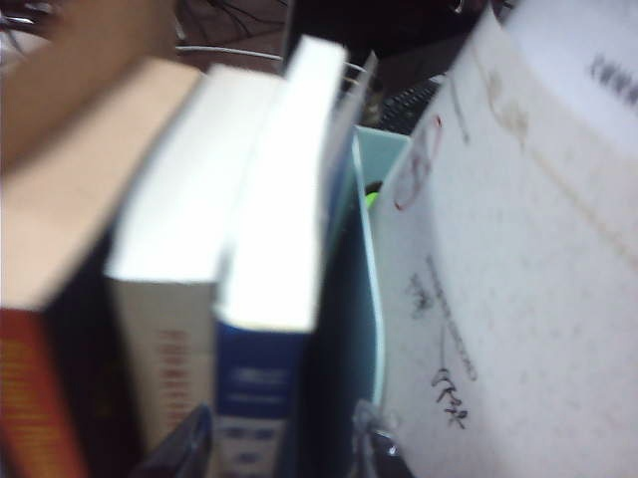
### in the picture how much farther away the surface at column 404, row 300 is than the surface at column 72, row 437
Answer in cm. Answer in JSON.
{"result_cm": 6.6}

### What distance separates the surface at column 516, row 430 from the camera, in cm? Answer in JSON.
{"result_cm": 12.1}

### Compute the norm of the vector from the surface at column 234, row 18 to the surface at column 516, row 430. Answer in cm. Answer in JSON.
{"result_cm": 107.5}

